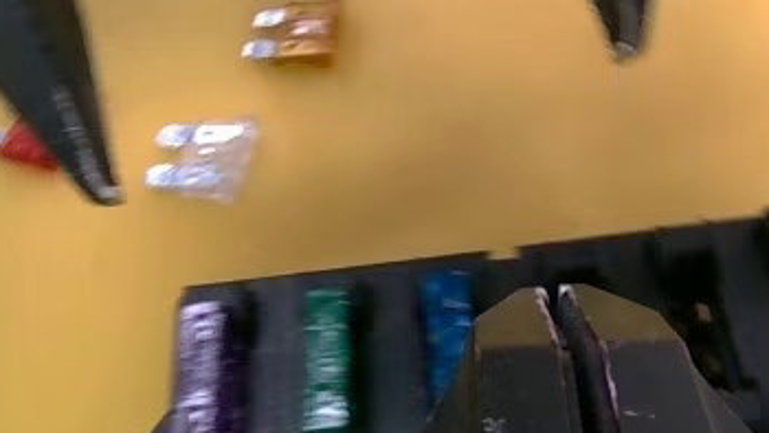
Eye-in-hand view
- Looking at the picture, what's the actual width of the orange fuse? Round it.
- around 0.02 meters
